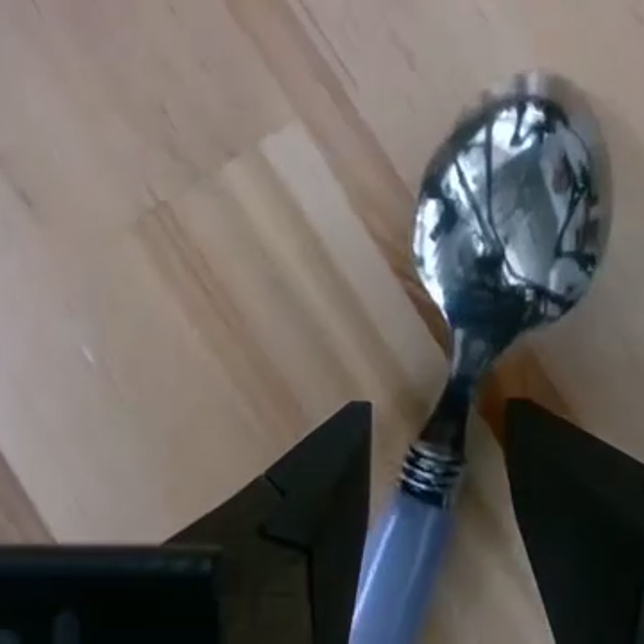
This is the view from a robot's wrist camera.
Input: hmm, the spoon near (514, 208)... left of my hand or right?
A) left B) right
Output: B)
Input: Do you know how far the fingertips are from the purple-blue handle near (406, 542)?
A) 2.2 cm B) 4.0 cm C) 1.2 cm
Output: A)
